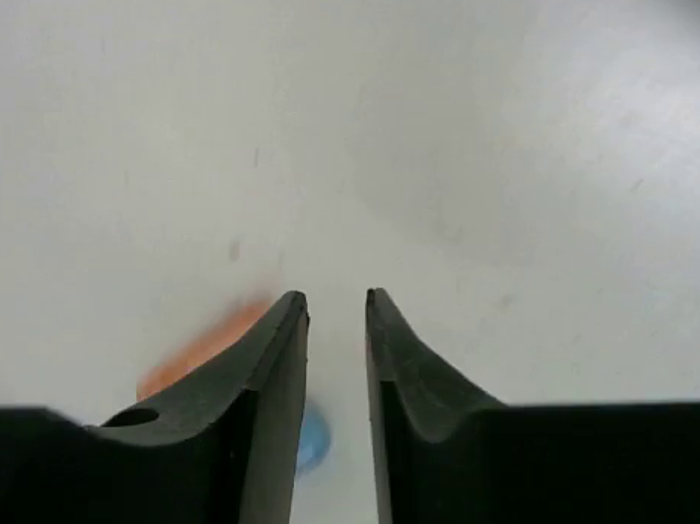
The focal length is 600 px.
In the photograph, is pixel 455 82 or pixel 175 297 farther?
pixel 175 297

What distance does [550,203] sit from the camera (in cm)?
24.9

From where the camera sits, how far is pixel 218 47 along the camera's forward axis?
28.4 centimetres

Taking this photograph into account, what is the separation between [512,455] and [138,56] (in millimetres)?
308

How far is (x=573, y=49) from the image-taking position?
24.3 cm

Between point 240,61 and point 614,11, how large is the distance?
16.8 cm

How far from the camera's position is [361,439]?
27.7 centimetres

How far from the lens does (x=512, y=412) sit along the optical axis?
1.37 inches

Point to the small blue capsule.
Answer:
(309, 439)

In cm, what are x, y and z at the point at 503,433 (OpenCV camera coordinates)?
(0.9, 1.0, 3.4)

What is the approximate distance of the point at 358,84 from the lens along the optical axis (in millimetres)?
268

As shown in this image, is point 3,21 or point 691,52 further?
point 3,21

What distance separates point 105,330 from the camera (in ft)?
1.017

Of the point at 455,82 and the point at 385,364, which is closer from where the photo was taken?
the point at 385,364

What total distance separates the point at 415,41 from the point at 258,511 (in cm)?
22.8

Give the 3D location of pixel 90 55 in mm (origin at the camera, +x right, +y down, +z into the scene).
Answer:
(-134, -107, 303)

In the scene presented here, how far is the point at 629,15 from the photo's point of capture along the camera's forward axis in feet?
0.777

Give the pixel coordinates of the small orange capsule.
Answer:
(196,355)

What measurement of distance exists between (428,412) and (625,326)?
199mm
